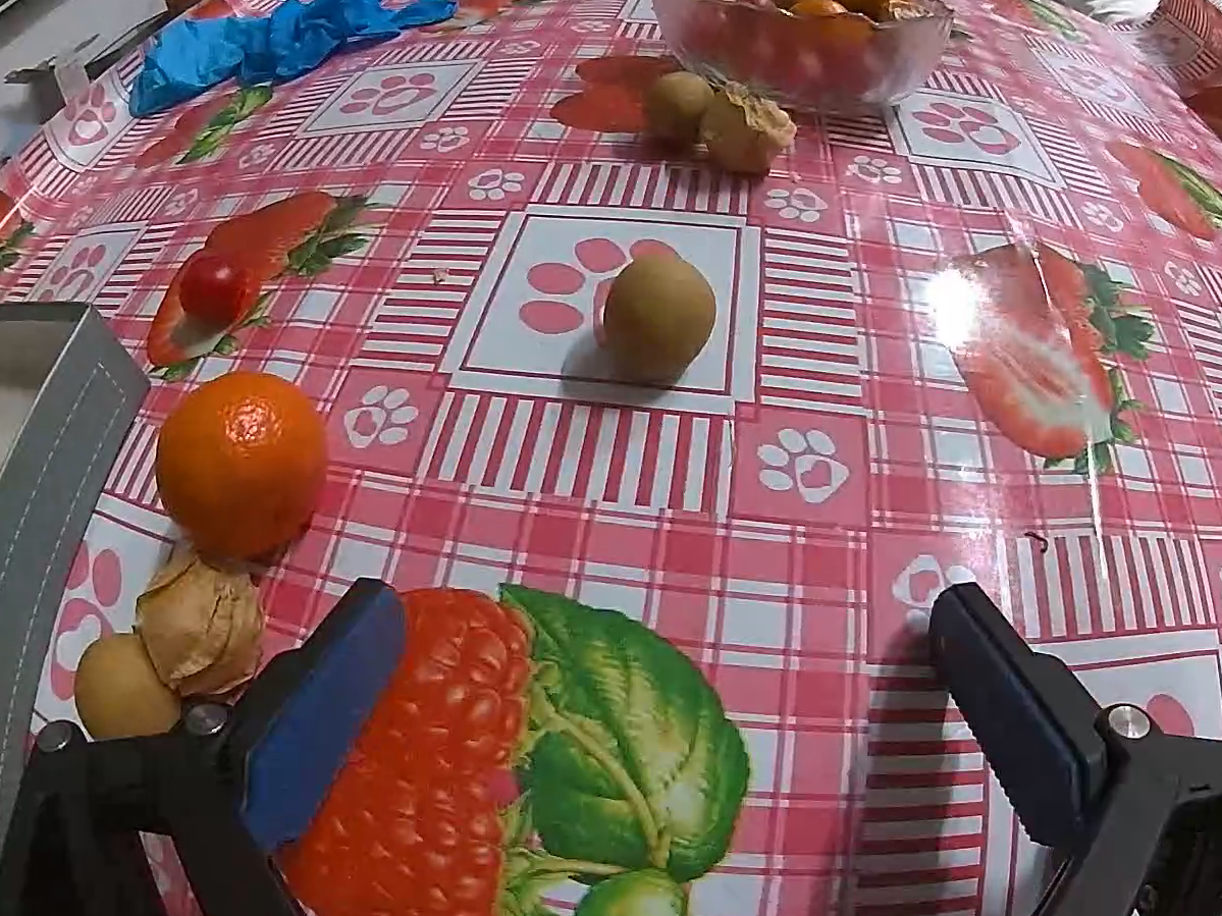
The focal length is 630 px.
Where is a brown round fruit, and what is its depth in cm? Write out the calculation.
Position in the image: (660, 304)
Opposite edges: (617, 363), (696, 269)
Size in pixels = sqrt((696 - 617)**2 + (363 - 269)**2) = 123 px
Physical size ~ 2.7 cm
Distance from the camera = focal length * physical size / size in pixels = 630 * 2.7 / 123 = 13.8 cm
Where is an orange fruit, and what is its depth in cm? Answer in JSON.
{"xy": [242, 446], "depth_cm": 9.8}
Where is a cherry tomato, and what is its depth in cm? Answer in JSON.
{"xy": [213, 290], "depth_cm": 15.1}
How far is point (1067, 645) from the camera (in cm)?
10.6
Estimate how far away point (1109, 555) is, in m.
0.116
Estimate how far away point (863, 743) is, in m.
0.098
